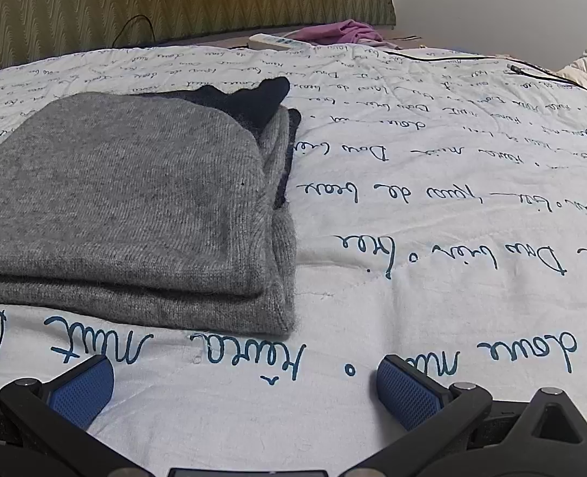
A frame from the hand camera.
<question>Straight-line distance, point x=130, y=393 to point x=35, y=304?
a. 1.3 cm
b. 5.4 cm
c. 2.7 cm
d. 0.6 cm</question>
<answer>b</answer>
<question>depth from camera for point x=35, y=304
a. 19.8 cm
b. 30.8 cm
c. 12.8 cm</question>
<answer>c</answer>
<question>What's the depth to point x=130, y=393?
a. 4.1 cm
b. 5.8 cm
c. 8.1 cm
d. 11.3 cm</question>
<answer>d</answer>
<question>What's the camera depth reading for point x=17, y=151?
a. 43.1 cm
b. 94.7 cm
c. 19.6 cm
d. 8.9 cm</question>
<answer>c</answer>
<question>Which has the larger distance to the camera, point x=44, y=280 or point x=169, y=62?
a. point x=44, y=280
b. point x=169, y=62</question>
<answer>b</answer>
